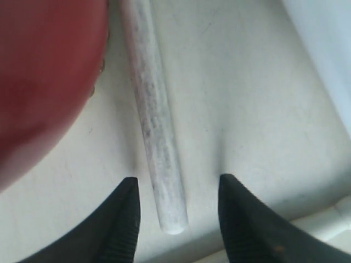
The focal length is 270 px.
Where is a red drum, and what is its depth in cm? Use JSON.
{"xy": [44, 72], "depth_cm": 6.7}
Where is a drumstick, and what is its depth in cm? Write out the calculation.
Location: (156, 137)
Opposite edges: (139, 118), (170, 113)
Size in the image = sqrt((170 - 139)^2 + (118 - 113)^2) = 31 px
Physical size: about 1.4 cm
Distance = focal length * physical size / size in the image = 270 * 1.4 / 31 = 12.2 cm
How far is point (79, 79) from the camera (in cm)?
8.3
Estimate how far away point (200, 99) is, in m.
0.125
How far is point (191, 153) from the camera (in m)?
0.130
